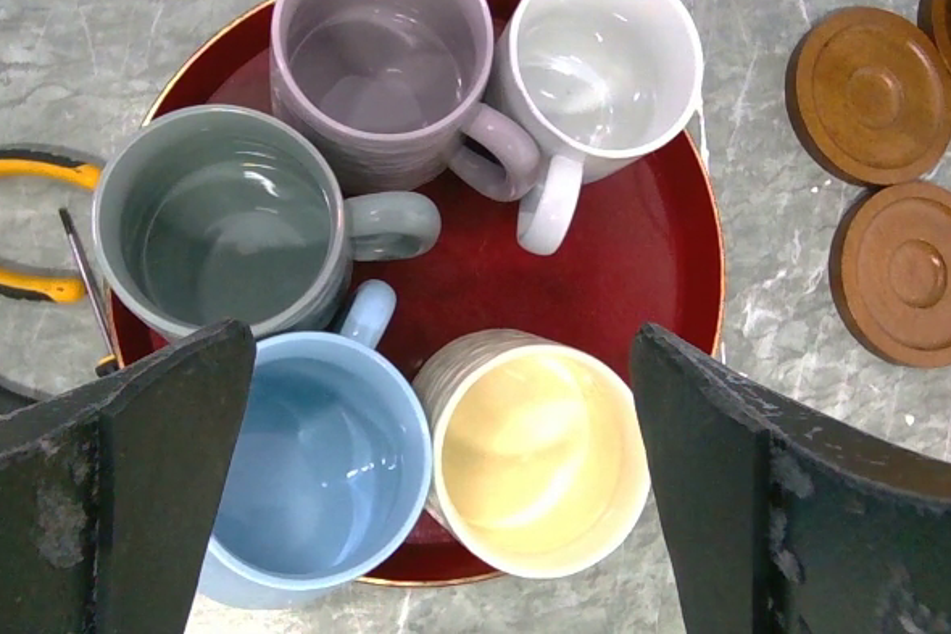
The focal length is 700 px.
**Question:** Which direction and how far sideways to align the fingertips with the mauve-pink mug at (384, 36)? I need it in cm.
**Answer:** 3.8 cm to the left

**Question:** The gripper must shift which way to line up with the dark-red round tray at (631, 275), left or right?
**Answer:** Right

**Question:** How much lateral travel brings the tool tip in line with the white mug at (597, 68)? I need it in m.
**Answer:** 0.072 m to the right

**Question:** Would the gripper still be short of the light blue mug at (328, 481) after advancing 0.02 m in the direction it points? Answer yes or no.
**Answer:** Yes

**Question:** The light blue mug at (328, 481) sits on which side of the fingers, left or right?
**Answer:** Left

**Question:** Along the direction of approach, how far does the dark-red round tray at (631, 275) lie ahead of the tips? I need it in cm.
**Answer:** Approximately 15.0 cm

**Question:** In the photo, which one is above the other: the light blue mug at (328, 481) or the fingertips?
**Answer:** The fingertips

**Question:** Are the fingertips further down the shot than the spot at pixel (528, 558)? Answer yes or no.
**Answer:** No

